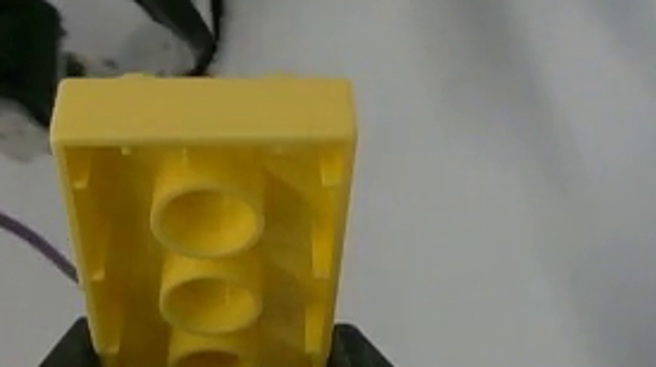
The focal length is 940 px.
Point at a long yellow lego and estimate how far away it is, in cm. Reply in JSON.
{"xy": [206, 187], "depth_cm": 10.0}
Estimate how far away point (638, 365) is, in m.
0.35
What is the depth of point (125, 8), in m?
0.72
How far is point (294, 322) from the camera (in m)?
0.12
